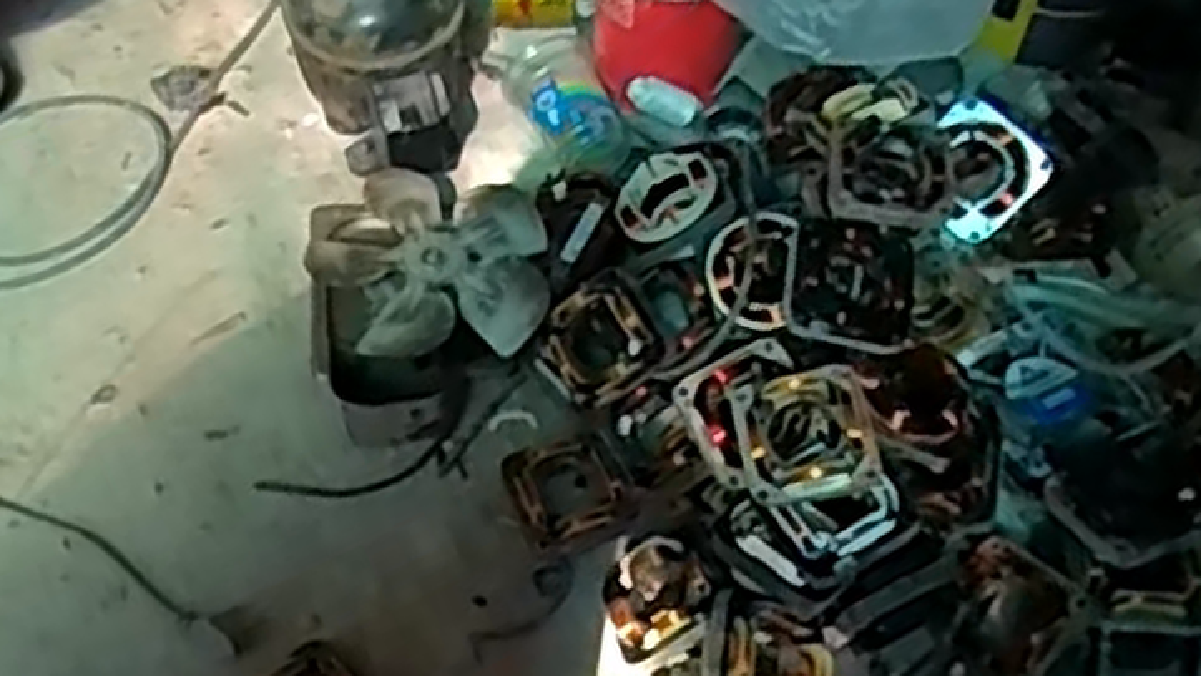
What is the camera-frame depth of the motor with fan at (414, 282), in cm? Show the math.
Edge pixels: (307, 252), (547, 252)
Physical size across the line of sight ≈ 18.9 cm
Apparent size = 547 - 307 = 240 px
Focal length ≈ 1320 px
Distance = focal length · physical size / apparent size = 1320 · 18.9 / 240 = 103.9 cm
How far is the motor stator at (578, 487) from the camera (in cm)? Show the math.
Edge pixels: (517, 521), (625, 472)
Physical size across the line of sight ≈ 8.6 cm
Apparent size = √((625 - 517)² + (521 - 472)²) = 119 px
Distance = focal length · physical size / apparent size = 1320 · 8.6 / 119 = 95.4 cm
